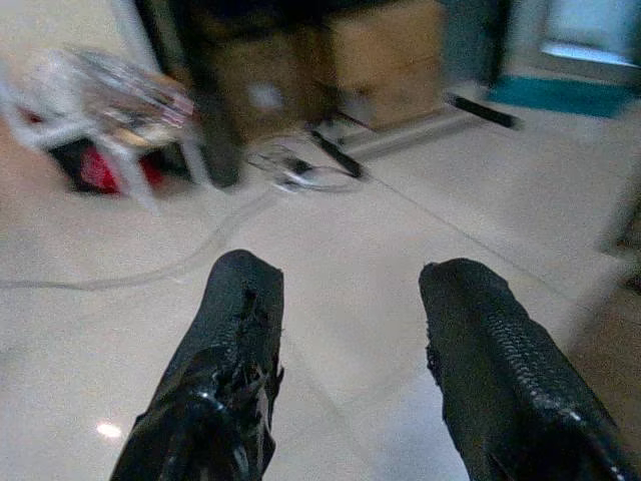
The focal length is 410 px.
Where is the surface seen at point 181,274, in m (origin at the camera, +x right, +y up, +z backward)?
(-0.362, -0.101, -1.052)

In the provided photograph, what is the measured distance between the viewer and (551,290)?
0.861 m

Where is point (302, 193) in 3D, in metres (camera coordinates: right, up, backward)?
(-0.058, 0.129, -1.274)

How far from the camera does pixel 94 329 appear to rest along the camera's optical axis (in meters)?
0.944

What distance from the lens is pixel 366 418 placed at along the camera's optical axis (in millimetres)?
709

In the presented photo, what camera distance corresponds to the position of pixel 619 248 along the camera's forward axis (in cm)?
92.0

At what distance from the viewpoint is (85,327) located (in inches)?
37.55

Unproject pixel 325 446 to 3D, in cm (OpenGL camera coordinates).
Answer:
(0.6, -35.5, -68.0)

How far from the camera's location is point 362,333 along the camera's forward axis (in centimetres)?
84.2

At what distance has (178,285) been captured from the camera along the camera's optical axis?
101.9 cm

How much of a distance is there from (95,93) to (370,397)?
43.55 inches

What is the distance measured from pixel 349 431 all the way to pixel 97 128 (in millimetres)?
1145

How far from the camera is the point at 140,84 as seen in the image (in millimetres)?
1108

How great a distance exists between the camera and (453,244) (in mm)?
1003

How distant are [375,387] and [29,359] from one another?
2.529 ft
